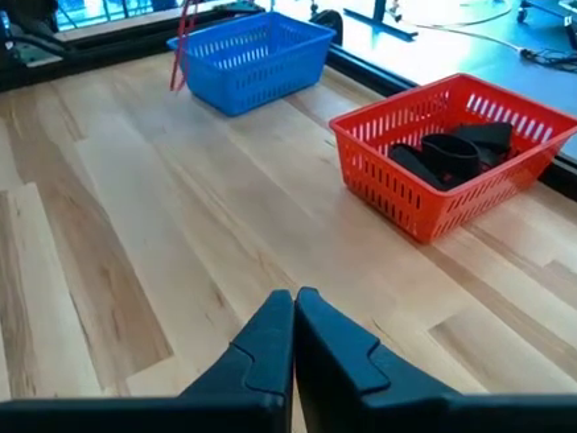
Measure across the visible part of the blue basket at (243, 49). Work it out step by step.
True span: about 16.6 cm
Opposite edges: (187, 83), (334, 34)
Span in the image = sqrt((334 - 187)^2 + (83 - 34)^2) = 155 px
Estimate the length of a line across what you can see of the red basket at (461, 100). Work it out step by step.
True span: about 16.2 cm
Opposite edges: (352, 191), (558, 112)
Span in the image = sqrt((558 - 352)^2 + (191 - 112)^2) = 221 px
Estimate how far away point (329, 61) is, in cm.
53.4
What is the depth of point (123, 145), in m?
0.418
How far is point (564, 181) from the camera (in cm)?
33.3
